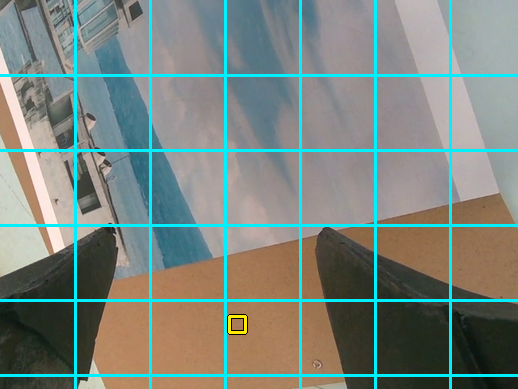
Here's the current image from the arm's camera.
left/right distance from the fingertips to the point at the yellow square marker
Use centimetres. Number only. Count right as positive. 1.3
